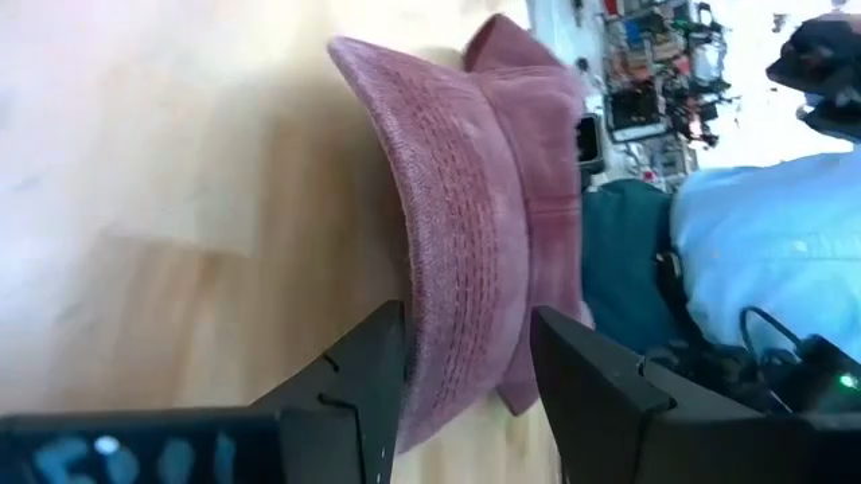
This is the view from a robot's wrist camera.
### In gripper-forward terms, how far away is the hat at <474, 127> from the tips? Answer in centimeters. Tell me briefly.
Approximately 5.9 centimetres.

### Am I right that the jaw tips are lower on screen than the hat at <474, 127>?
Yes.

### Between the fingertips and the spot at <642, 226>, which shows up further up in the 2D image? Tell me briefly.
The spot at <642, 226> is further up in the 2D image.

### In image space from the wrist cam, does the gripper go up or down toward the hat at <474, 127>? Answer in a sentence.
Shift up, then it points at the hat at <474, 127>.

